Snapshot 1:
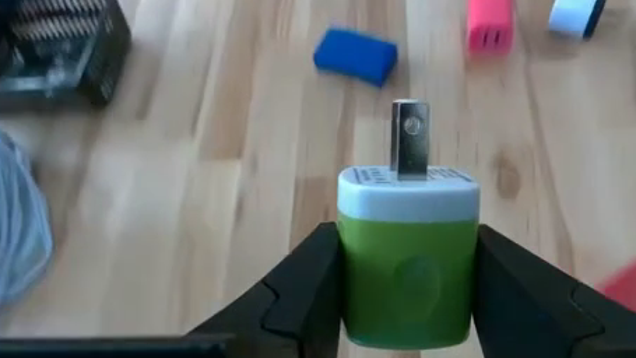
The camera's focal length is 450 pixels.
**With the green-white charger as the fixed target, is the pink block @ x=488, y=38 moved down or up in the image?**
down

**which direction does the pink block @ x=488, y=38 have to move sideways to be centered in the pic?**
left

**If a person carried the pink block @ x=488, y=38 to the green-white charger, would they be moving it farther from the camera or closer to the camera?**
closer

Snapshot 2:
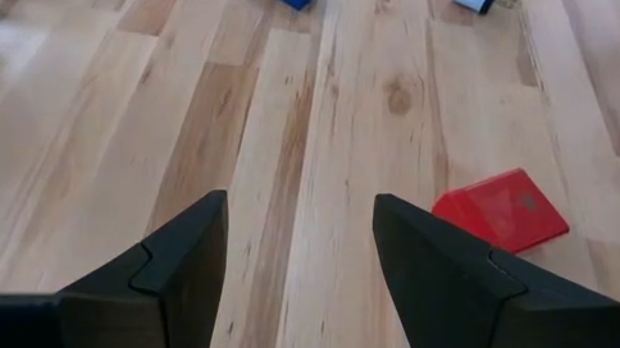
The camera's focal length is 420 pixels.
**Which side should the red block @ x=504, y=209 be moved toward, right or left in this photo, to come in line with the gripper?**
left

